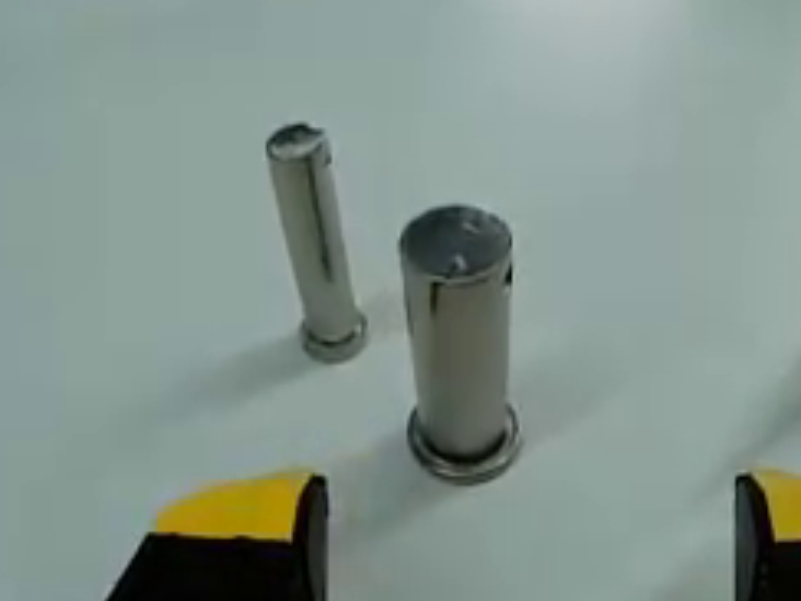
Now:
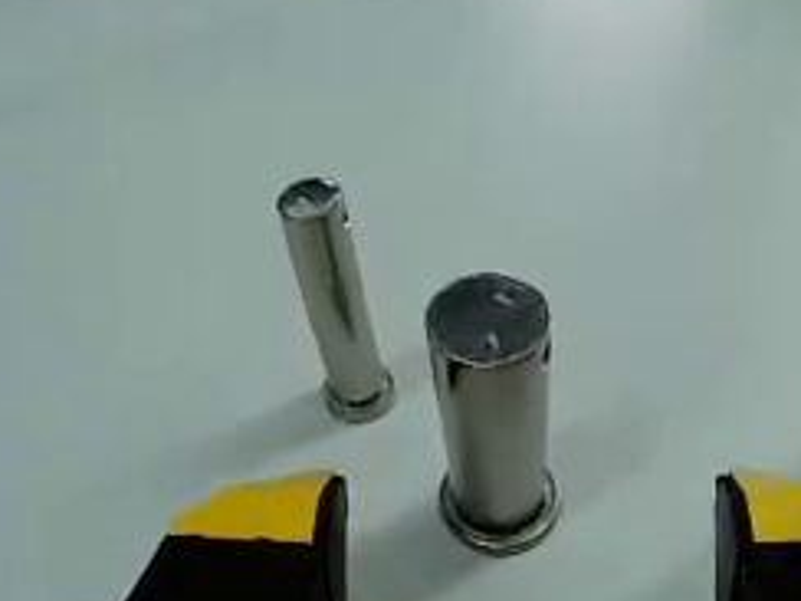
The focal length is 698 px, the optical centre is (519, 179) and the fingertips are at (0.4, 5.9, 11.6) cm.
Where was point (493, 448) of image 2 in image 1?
[459, 379]
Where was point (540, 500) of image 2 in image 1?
[502, 432]
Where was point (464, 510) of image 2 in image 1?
[430, 441]
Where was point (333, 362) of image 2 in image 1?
[310, 304]
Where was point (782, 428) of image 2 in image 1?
[734, 378]
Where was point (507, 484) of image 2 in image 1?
[471, 414]
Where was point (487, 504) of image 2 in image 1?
[452, 434]
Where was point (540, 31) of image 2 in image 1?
[518, 9]
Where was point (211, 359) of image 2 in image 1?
[193, 306]
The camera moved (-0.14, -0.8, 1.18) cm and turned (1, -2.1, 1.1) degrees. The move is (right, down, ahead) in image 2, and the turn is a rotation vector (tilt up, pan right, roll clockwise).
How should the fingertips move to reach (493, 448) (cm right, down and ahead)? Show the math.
Match in image 1: (459, 379)
Lens distortion: too large to triangulate
Depth ≈ 11.4 cm
Right of the camera ≈ -0.4 cm
Down from the camera ≈ 4.6 cm
From the fingertips = (right, down, depth) − fingertips = (-0.4, 4.6, 11.4) − (0.4, 5.9, 11.6) = (-0.8, -1.3, -0.2) cm
If I closed now, would that point be between the fingertips? maybe
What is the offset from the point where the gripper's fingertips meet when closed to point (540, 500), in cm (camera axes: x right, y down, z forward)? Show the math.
Match in image 1: (502, 432)
Lens distortion: too large to triangulate
Depth ≈ 13.6 cm
Right of the camera ≈ 0.4 cm
Down from the camera ≈ 6.8 cm
From the fingertips = (right, down, depth) − fingertips = (0.4, 6.8, 13.6) − (0.4, 5.9, 11.6) = (0.0, 0.9, 2.0) cm
If I closed now, would that point be between the fingertips? no
